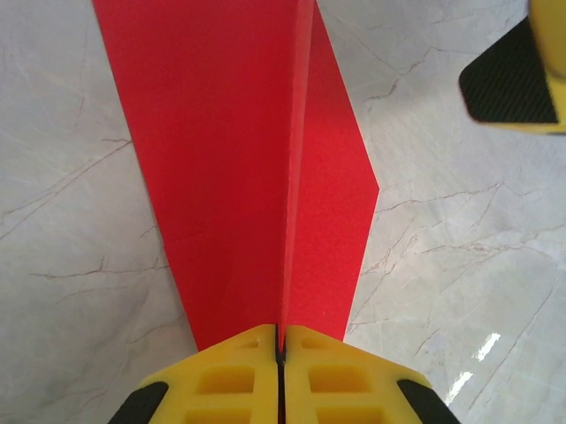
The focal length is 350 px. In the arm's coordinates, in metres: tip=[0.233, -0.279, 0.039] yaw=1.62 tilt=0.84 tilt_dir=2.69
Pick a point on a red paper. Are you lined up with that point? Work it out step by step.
Red paper: pixel (258, 181)
Spot straight below the gripper: (247, 337)
Offset right in the picture ≈ 0.003 m
Offset up in the picture ≈ 0.053 m
Picture right, in the arm's axes = (cos(yaw), sin(yaw)) = (cos(1.62), sin(1.62)) = (-0.049, 0.999)
Picture up, in the arm's axes = (-sin(yaw), cos(yaw)) = (-0.999, -0.049)
Move = offset right · picture right + offset up · picture up = 0.003 · (-0.049, 0.999) + 0.053 · (-0.999, -0.049) = (-0.053, 0.000) m
Goal = tip + move = (0.233, -0.279) + (-0.053, 0.000) = (0.180, -0.279) m
Length of the move = √((-0.053)² + 0.000²) = 0.053 m
Lined up (within 0.02 m)? 0.053 ≥ 0.02, so no
